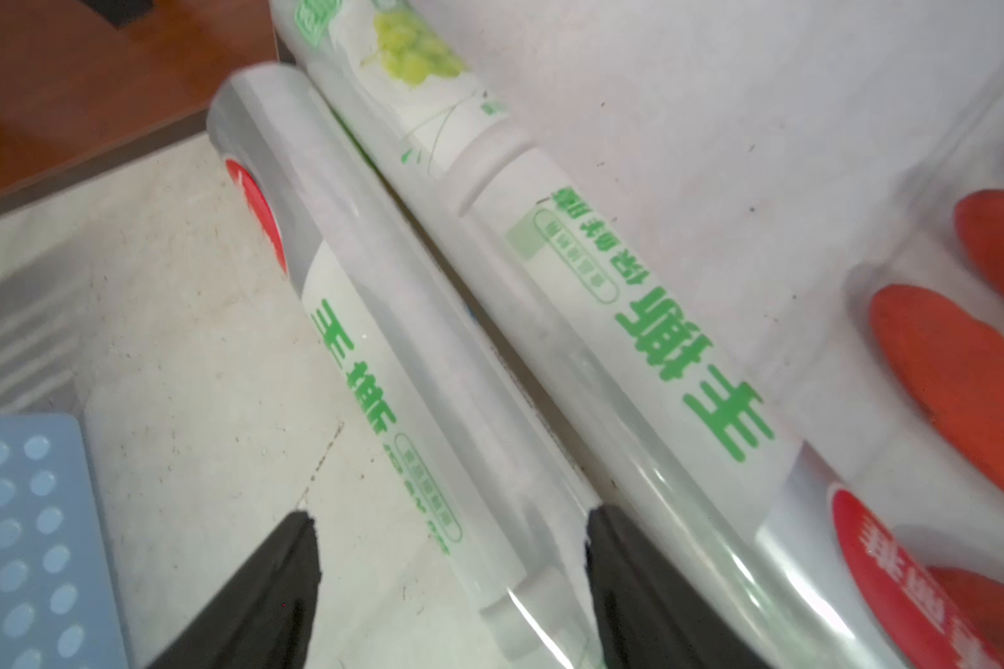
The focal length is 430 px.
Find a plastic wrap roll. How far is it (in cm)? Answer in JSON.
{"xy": [501, 495], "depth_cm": 11.7}
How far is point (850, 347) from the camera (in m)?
0.141
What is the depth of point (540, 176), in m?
0.129
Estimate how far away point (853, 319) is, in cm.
14.2
